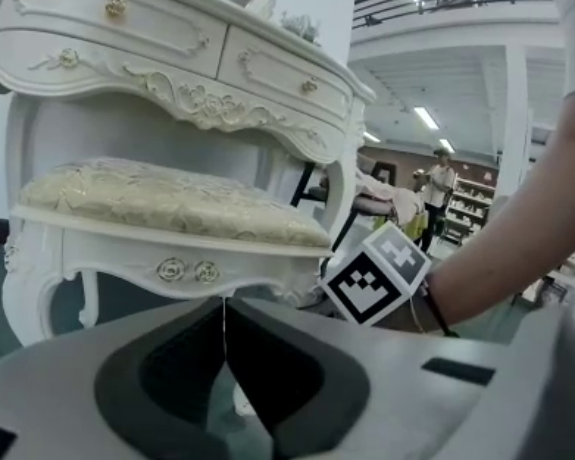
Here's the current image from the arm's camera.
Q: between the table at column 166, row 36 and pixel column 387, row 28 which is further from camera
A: Pixel column 387, row 28
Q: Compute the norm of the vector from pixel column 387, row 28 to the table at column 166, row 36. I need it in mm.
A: 3635 mm
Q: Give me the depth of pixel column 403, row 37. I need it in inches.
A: 91.4 in
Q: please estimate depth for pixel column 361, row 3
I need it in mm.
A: 2753 mm
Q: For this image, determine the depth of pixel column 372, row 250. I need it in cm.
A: 20.8 cm
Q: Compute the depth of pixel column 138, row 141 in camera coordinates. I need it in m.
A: 0.569 m
